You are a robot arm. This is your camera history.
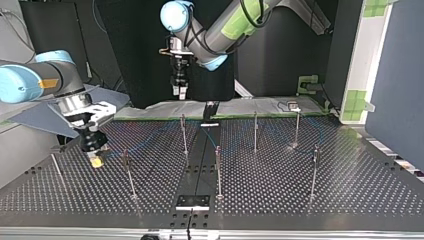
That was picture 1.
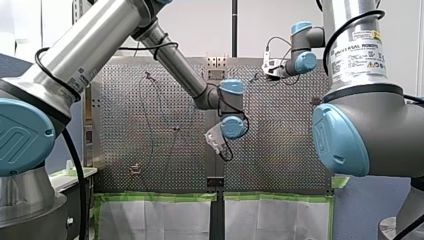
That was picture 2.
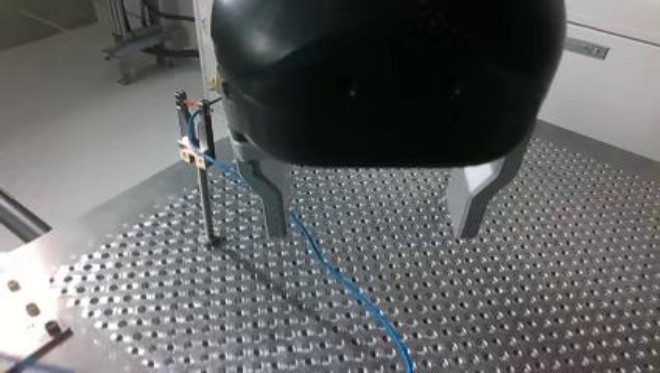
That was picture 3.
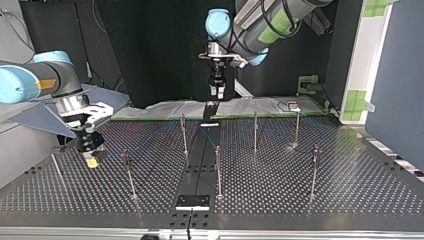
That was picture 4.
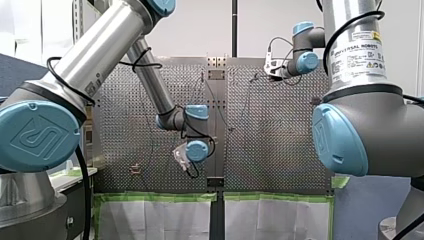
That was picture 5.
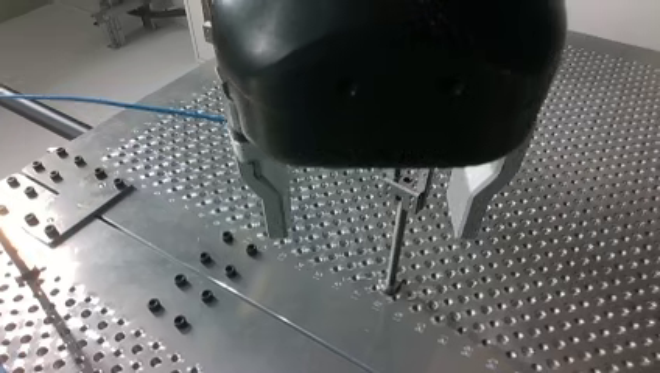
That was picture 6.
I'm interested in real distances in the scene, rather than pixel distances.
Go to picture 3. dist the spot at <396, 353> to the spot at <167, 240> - 259 mm.
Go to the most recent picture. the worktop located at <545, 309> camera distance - 404 mm.
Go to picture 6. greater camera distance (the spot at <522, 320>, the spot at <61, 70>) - The spot at <61, 70>.
